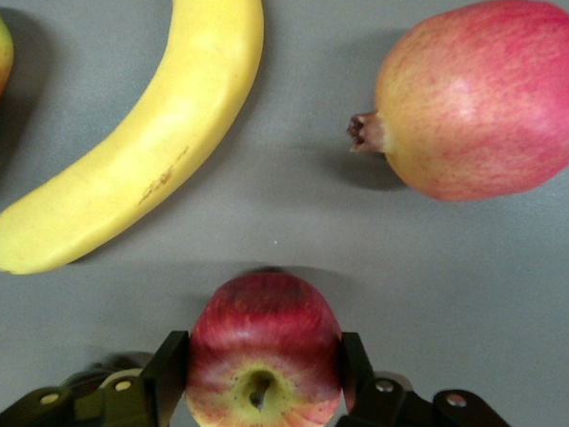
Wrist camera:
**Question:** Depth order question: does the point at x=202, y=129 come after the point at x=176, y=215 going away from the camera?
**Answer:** no

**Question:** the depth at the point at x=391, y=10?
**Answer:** 17.6 centimeters

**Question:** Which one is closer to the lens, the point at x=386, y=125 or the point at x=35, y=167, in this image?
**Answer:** the point at x=386, y=125

